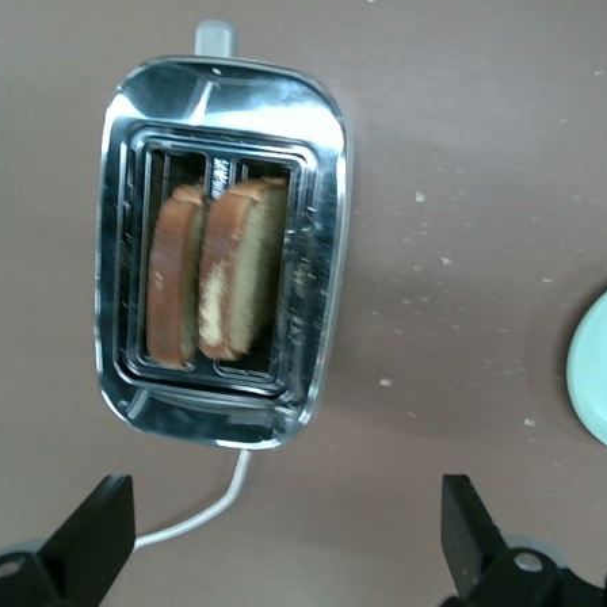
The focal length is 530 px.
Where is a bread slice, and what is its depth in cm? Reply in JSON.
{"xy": [244, 235], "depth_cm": 28.7}
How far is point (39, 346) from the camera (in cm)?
54.1
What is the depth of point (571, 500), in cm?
54.3
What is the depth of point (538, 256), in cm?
49.3
